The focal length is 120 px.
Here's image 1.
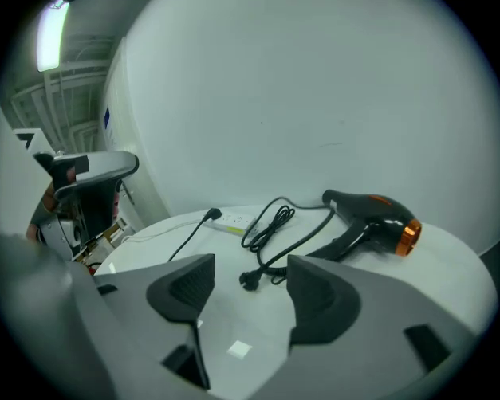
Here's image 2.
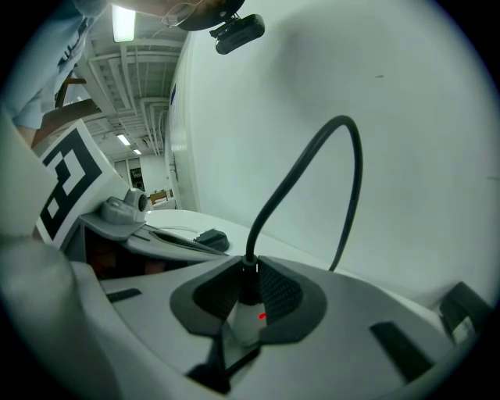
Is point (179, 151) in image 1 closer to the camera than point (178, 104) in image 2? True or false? True
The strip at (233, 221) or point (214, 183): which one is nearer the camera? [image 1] The strip at (233, 221)
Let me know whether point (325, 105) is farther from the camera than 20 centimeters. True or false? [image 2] False
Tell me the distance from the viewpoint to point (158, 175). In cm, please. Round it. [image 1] 53 centimeters
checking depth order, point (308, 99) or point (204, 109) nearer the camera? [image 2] Point (308, 99)
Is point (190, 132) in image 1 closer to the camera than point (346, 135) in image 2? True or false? False
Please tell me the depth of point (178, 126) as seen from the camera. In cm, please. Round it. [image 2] 53 centimeters
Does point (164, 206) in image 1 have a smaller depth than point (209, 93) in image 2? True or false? False
